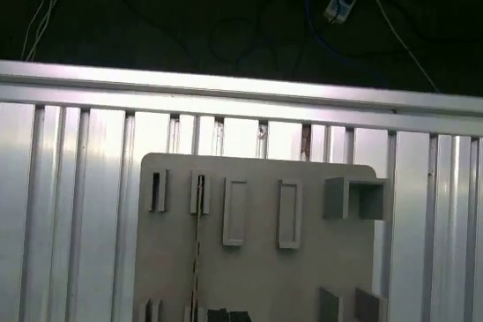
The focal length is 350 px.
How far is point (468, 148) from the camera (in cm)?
32.0
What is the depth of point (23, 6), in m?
1.139
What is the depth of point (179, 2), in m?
1.143
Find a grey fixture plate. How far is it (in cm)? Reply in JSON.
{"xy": [271, 250], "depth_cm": 30.3}
